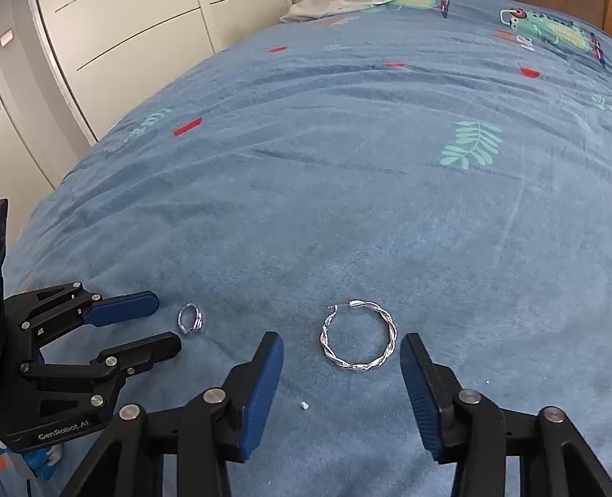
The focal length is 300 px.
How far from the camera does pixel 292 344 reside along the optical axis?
0.152 meters

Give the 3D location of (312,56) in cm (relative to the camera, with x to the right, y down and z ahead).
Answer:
(0.1, -36.0, 47.4)

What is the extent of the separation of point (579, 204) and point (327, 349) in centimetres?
23.1

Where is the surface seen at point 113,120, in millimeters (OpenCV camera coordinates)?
(-784, -515, 923)

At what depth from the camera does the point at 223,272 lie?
19.3 centimetres

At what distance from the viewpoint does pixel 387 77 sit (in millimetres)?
346

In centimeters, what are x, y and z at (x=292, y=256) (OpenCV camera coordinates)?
(-0.9, 0.5, 18.8)

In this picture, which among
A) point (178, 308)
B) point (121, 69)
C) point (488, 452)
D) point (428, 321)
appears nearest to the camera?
point (488, 452)

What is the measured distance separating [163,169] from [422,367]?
13.01 inches

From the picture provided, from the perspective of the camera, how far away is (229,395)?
76 millimetres

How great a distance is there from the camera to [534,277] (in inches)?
5.54

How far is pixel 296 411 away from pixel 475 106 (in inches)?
13.65

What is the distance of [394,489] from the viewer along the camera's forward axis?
9.5cm

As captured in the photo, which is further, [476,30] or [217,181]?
[476,30]

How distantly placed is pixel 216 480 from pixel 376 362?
0.106 meters

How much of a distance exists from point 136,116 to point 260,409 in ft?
2.327

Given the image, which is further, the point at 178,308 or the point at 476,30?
the point at 476,30

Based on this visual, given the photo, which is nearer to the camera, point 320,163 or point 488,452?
point 488,452

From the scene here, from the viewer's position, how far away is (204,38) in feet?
3.582

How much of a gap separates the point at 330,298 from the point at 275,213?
82 millimetres

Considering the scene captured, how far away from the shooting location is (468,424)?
0.059 meters

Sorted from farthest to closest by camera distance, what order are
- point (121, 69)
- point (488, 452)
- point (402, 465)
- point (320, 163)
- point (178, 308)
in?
point (121, 69), point (320, 163), point (178, 308), point (402, 465), point (488, 452)

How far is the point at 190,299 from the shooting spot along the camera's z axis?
0.187m
